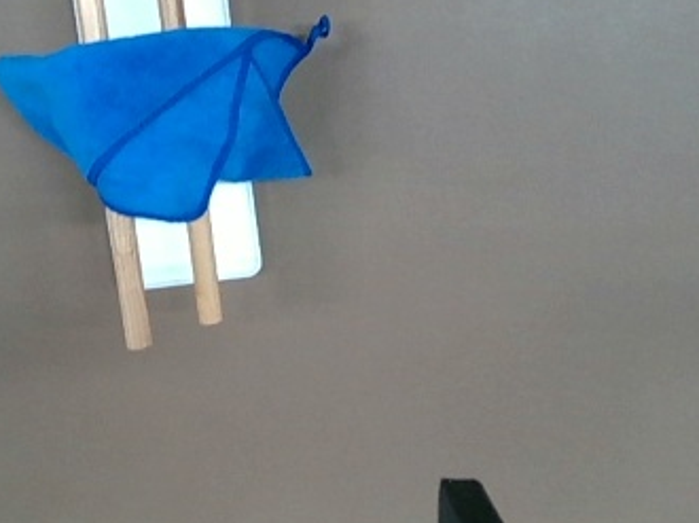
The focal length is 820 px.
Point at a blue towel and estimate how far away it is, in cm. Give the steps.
Pixel: (164, 115)
Endpoints: (159, 34), (186, 219)
Span in the image = √((186 − 159)² + (219 − 34)²) = 187 px
Physical span ≈ 10.4 cm
Distance = focal length × physical span / span in the image = 820 × 10.4 / 187 = 45.6 cm
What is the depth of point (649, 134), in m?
0.579
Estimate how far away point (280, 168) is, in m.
0.520
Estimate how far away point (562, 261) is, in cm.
59.4
